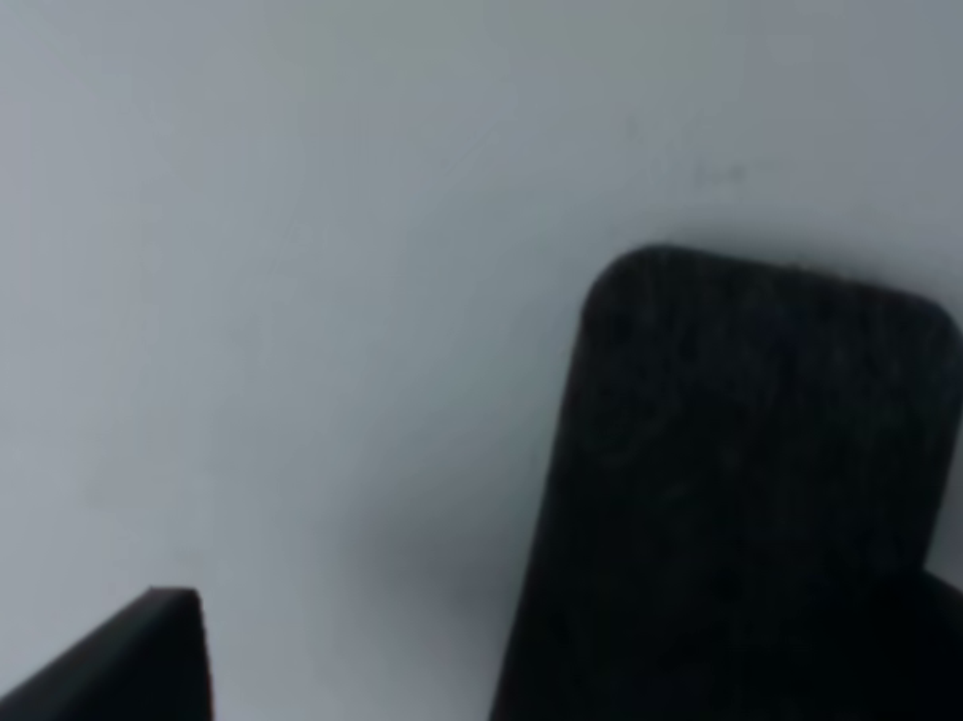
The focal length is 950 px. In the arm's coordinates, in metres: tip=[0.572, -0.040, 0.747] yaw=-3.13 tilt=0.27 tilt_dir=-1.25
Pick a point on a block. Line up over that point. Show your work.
Block: pixel (747, 508)
Spot straight below the gripper: (542, 633)
Error right in the image ~ 0.024 m
Error up in the image ~ 0.017 m
Image right, in the arm's axes = (cos(yaw), sin(yaw)) = (cos(-3.13), sin(-3.13)) = (-1.000, -0.012)
Image up, in the arm's axes = (-sin(yaw), cos(yaw)) = (0.012, -1.000)
Move = error right * image right + error up * image up = 0.024 * (-1.000, -0.012) + 0.017 * (0.012, -1.000) = (-0.024, -0.017) m
Target = tip + move = (0.572, -0.040) + (-0.024, -0.017) = (0.548, -0.057) m
Length of the move = sqrt((-0.024)**2 + (-0.017)**2) = 0.029 m
Lined up before moving (within 0.02 m)? 0.029 >= 0.02, so no
